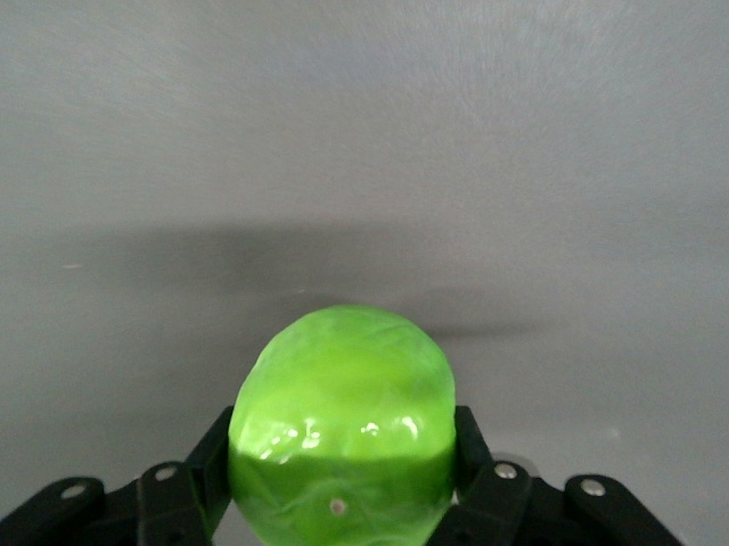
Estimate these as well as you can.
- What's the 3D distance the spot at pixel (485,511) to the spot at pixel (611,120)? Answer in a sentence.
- Going straight from the spot at pixel (485,511) to the spot at pixel (611,120) covers 6.6 inches.
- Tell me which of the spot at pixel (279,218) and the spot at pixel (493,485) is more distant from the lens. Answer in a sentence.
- Depth comparison of the spot at pixel (279,218) and the spot at pixel (493,485): the farther is the spot at pixel (279,218).
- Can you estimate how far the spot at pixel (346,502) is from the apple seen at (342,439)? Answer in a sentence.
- Between the apple seen at (342,439) and the spot at pixel (346,502), the distance is 0.7 inches.
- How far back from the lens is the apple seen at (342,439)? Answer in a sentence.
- The estimated depth of the apple seen at (342,439) from the camera is 4.6 inches.
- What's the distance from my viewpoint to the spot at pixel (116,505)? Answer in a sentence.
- The image puts the spot at pixel (116,505) at a depth of 4.2 inches.
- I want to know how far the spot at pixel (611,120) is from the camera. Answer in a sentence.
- The spot at pixel (611,120) lies at roughly 7.3 inches from the camera.
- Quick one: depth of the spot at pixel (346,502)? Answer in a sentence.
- Measured from the camera, the spot at pixel (346,502) is 4.6 inches away.
